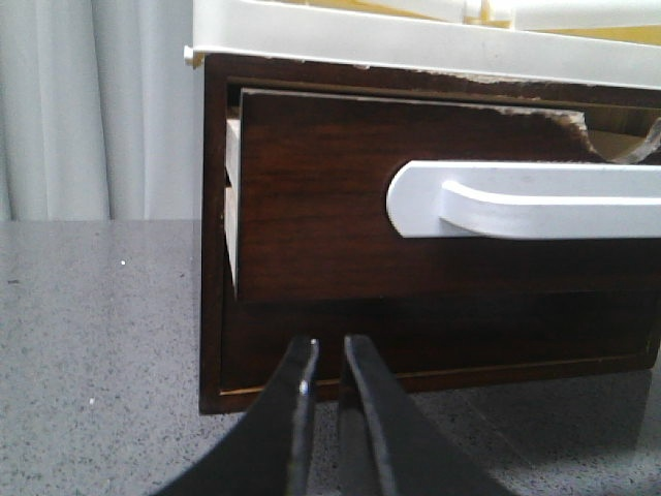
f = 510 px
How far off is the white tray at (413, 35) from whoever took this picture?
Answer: around 29.0cm
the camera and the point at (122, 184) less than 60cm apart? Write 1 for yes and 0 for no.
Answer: 0
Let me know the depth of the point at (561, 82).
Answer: around 31.7cm
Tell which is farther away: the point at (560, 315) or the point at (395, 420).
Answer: the point at (560, 315)
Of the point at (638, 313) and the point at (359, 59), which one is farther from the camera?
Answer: the point at (638, 313)
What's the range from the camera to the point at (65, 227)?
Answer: around 67.8cm
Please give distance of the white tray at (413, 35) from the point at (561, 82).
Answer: around 10.1cm
